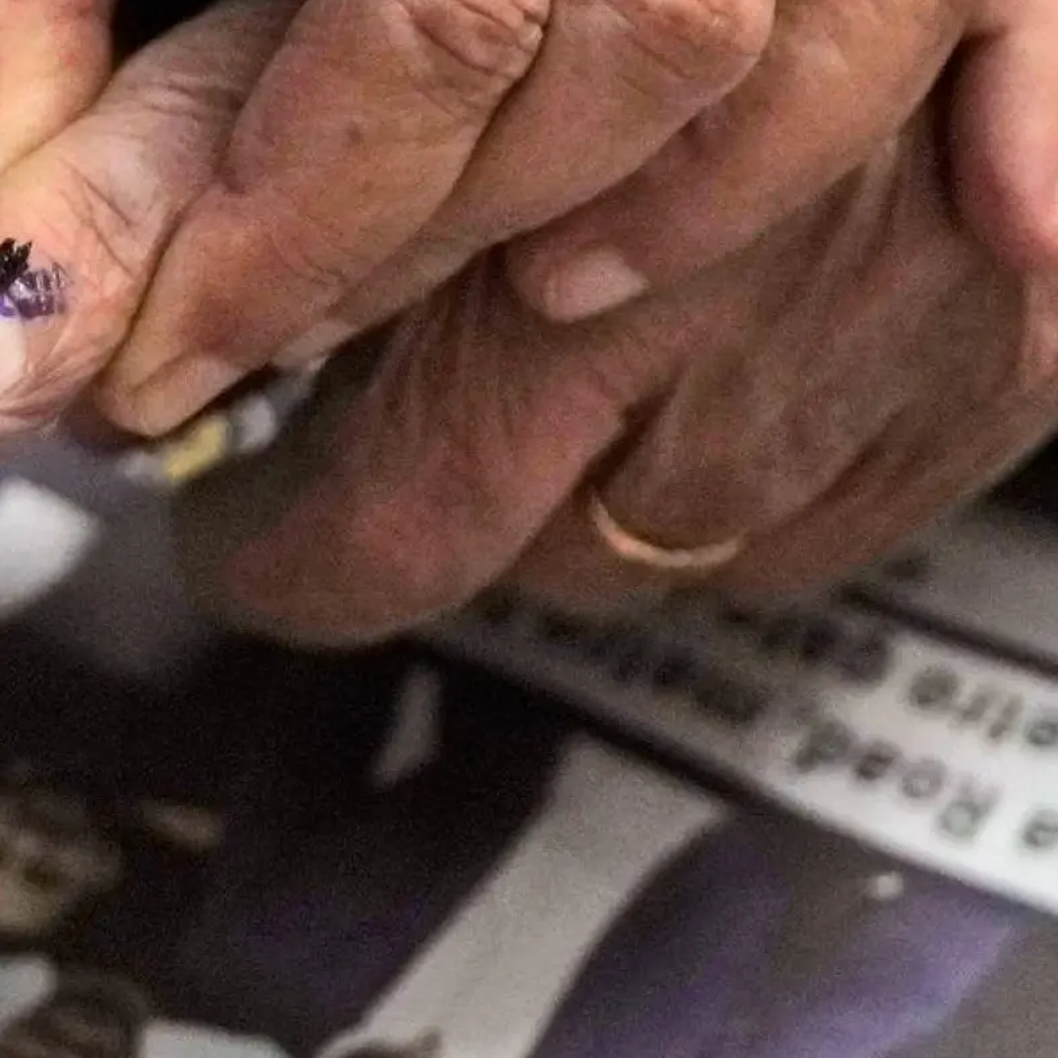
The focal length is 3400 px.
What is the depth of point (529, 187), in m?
0.26
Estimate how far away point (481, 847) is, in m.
0.33
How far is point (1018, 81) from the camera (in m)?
0.29
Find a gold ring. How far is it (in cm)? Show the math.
Location: (655, 549)
Edges: (591, 524), (739, 556)
Apparent size = √((739 - 591)² + (556 - 524)²) = 151 px
Real size ≈ 1.4 cm
Depth = focal length × real size / apparent size = 3400 × 1.4 / 151 = 31.5 cm
